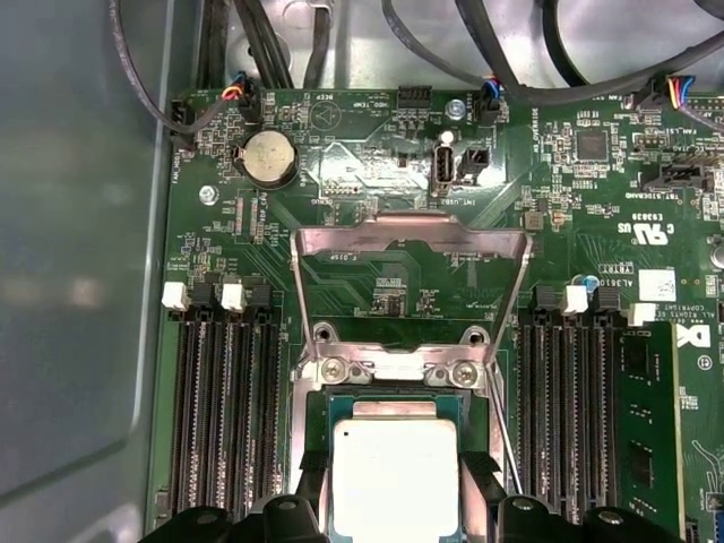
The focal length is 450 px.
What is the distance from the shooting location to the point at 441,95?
174 millimetres

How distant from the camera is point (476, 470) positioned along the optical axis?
0.132 metres

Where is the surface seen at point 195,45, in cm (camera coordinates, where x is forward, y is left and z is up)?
(19.2, 7.2, 10.0)

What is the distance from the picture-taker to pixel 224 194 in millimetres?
173

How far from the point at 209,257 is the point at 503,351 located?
11.5 cm

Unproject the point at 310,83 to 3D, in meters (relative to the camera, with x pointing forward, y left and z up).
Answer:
(0.191, 0.022, 0.083)

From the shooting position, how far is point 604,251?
165 millimetres

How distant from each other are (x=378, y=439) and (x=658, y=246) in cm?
12.5

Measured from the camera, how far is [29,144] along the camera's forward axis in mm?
107

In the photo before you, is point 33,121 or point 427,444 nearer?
point 33,121

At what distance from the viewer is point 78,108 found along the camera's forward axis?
124 mm

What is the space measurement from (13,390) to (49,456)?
24 millimetres

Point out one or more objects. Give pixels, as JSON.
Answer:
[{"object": "cpu cover", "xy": [410, 234]}]

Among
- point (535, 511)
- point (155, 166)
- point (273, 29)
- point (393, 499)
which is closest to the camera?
point (535, 511)

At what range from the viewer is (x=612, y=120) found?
0.559 feet

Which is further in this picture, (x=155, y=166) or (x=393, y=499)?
(x=155, y=166)

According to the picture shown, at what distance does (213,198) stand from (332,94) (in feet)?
0.203

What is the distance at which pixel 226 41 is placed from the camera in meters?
0.197
